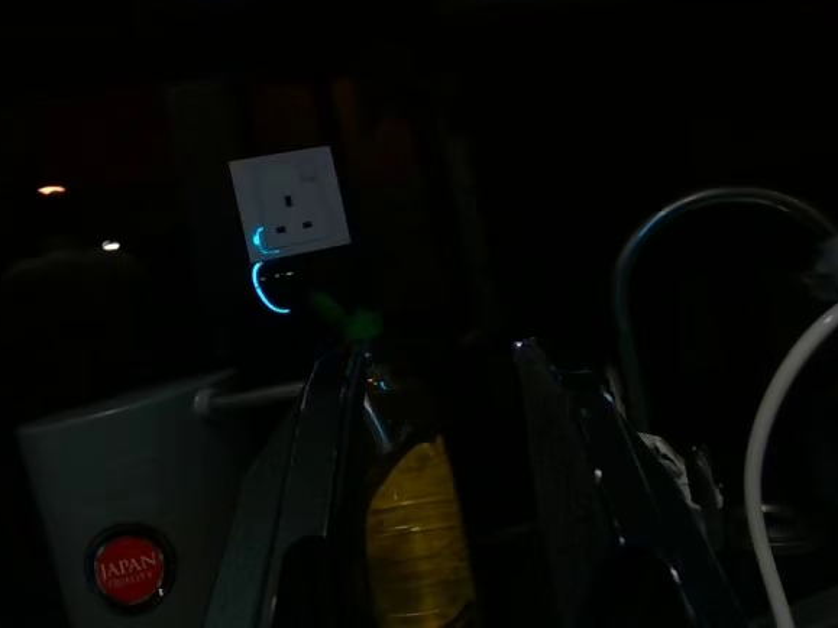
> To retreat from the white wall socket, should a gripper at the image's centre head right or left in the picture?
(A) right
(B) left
(A)
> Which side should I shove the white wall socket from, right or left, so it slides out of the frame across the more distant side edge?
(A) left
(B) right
(A)
